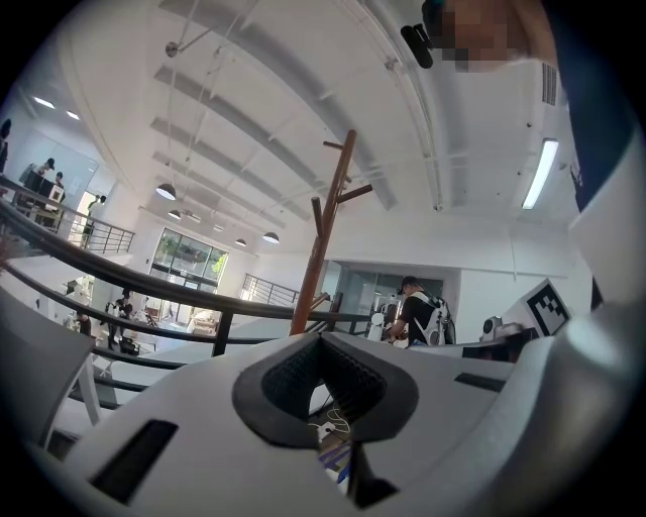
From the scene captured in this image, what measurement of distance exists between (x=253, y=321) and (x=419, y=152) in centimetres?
378.7

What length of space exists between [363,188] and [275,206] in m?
4.81

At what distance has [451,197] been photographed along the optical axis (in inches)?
93.00

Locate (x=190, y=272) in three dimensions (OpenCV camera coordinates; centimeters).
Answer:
(-514.4, 53.6, 486.2)

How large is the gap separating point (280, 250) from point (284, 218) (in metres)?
1.28

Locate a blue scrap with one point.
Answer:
(344,474)

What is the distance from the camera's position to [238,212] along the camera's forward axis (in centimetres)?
507.5

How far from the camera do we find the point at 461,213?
255.2cm

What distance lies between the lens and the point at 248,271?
6.24 metres

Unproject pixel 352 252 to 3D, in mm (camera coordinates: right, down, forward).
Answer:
(787, -141, 3880)

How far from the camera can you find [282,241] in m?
5.80

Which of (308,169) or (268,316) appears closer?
(268,316)

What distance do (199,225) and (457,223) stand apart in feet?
25.89

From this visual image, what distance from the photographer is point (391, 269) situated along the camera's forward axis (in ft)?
14.72

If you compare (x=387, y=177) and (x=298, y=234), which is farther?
(x=298, y=234)

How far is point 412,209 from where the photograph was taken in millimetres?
3275

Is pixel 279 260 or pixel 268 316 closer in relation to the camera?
pixel 268 316

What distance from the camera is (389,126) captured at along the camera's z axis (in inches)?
68.83
